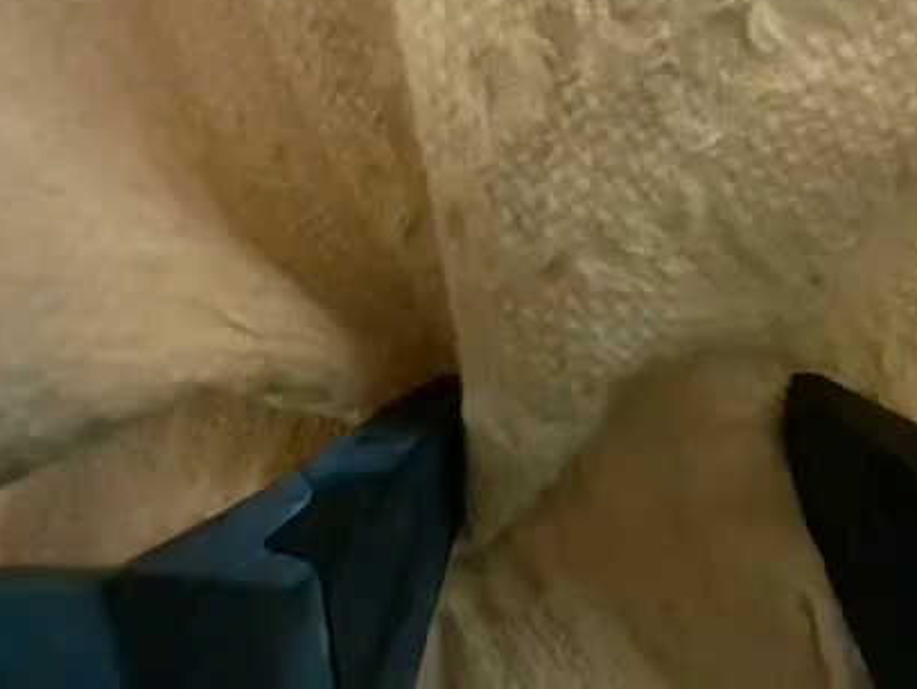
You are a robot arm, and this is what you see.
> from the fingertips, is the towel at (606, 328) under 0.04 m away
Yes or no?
yes
